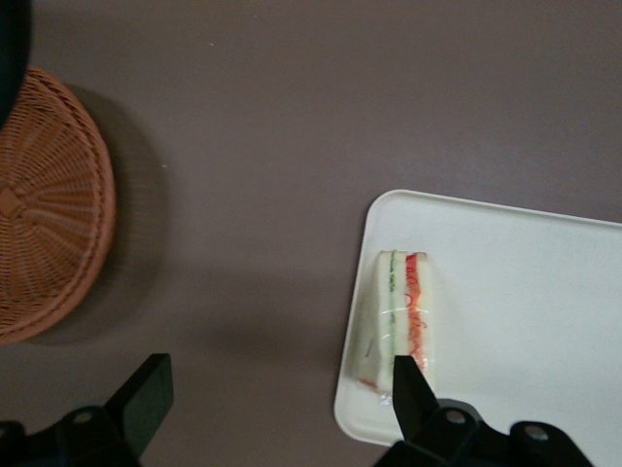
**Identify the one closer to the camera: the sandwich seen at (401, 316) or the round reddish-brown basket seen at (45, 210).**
the sandwich

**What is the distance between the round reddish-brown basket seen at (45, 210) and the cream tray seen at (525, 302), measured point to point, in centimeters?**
52.0 cm

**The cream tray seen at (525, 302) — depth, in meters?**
0.381 m

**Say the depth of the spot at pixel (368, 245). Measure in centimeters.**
39.3 cm

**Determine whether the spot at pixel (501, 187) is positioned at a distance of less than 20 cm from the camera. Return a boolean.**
false

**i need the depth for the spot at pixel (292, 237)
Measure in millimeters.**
403 mm

